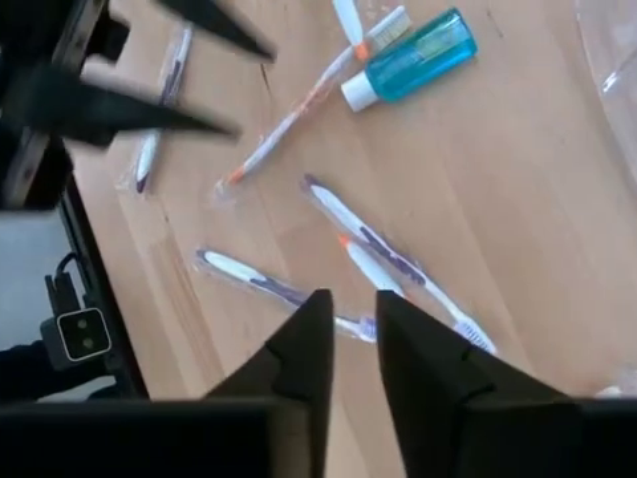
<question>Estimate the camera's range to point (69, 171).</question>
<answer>0.200 m</answer>
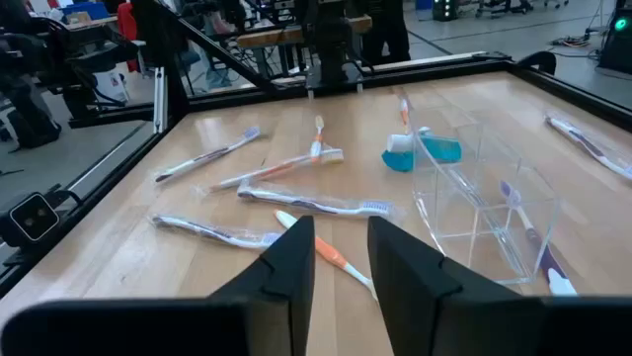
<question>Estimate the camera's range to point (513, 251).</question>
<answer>0.268 m</answer>
